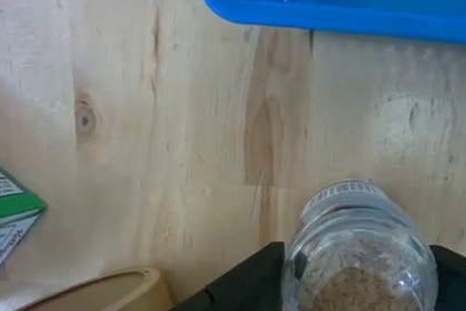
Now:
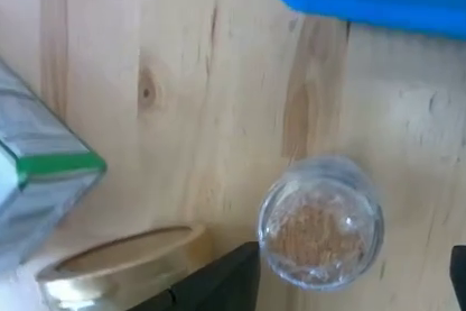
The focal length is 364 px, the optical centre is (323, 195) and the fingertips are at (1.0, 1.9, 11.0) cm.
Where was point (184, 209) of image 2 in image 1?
[139, 250]
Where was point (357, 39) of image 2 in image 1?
[323, 48]
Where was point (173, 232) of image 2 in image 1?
[125, 279]
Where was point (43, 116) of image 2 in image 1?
out of view
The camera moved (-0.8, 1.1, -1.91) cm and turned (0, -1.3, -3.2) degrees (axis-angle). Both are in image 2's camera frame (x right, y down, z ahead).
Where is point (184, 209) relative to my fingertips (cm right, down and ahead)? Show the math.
Same point in image 1: (139, 250)
Lens distortion: small
Corrected for the turn = (139, 250) rotated by (0, 1.3, 3.2) degrees = (147, 239)
Parallax in x = 147 - 184 = -37 px
Pixels from centre = 147 - 323 = -176 px
Depth = (focal length * move right - pixels from centre * move ahead) / parallax = (364 * (-0.8) - (-176) * (-1.91)) / (-37) = (-291.2 - 336.16) / (-37) = -627.36 / (-37) = 17.0 cm
Right of the camera = (x - centre x) * depth / focal length = (184 - 323) * 17.0 / 364 = -6.5 cm
Down from the camera = (y - centre y) * depth / focal length = (209 - 195) * 17.0 / 364 = 0.7 cm
Offset = (right, down, depth) - fingertips = (-6.5, 0.7, 17.0) - (1.0, 1.9, 11.0) = (-7.5, -1.2, 6.0) cm
Between the fingers? no
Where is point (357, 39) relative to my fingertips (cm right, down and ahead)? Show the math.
Same point in image 1: (323, 48)
Lens distortion: small
Corrected for the turn = (323, 48) rotated by (0, 1.3, 3.2) degrees = (339, 48)
Parallax in x = 339 - 357 = -18 px
Pixels from centre = 339 - 323 = 16 px
Depth = (focal length * move right - pixels from centre * move ahead) / parallax = (364 * (-0.8) - 16 * (-1.91)) / (-18) = (-291.2 - (-30.56)) / (-18) = -260.64 / (-18) = 14.5 cm
Right of the camera = (x - centre x) * depth / focal length = (357 - 323) * 14.5 / 364 = 1.4 cm
Down from the camera = (y - centre y) * depth / focal length = (39 - 195) * 14.5 / 364 = -6.2 cm
Offset = (right, down, depth) - fingertips = (1.4, -6.2, 14.5) - (1.0, 1.9, 11.0) = (0.4, -8.1, 3.5) cm
Between the fingers? no
